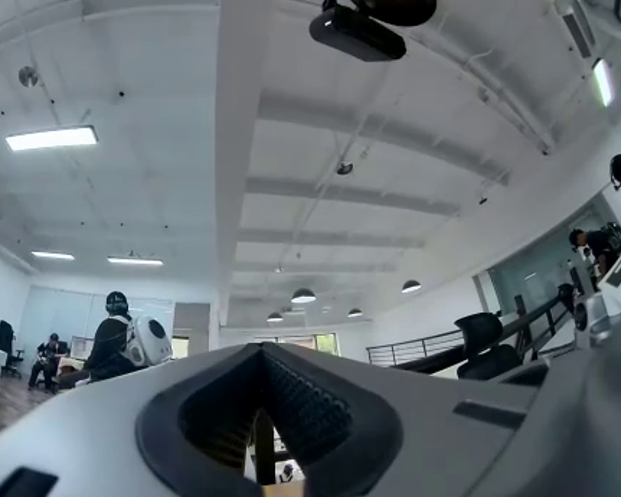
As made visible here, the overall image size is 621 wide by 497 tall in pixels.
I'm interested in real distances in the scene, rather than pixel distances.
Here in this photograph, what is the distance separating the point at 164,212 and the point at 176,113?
2.29m

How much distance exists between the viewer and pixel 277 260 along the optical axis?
6154mm

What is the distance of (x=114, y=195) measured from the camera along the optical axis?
9.562ft

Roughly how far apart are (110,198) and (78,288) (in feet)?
9.61

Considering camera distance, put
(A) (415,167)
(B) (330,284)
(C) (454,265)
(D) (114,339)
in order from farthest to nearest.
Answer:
(B) (330,284), (C) (454,265), (A) (415,167), (D) (114,339)

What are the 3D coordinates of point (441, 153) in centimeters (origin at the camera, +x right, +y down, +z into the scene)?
(232.9, -159.1, 347.7)

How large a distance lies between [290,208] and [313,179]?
0.82 metres

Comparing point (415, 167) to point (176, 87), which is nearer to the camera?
point (176, 87)

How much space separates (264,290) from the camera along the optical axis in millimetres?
7289

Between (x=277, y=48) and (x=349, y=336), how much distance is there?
8332 mm

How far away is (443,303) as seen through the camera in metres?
6.30

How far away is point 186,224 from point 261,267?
8.402ft

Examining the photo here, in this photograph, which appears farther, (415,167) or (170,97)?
(415,167)

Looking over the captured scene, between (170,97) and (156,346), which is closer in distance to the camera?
(156,346)

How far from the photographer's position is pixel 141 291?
14.220ft

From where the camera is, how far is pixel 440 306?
634.9 cm

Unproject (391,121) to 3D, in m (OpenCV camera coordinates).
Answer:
(1.220, -1.779, 2.871)

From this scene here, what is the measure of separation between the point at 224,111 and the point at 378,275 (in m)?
7.68

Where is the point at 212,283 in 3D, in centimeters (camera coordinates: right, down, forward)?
(-256.7, 95.1, 533.6)

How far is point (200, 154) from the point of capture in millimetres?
2776

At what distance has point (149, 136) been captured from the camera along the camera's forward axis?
2225mm

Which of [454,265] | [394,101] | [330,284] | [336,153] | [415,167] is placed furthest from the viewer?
[330,284]

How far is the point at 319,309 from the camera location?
7918 mm
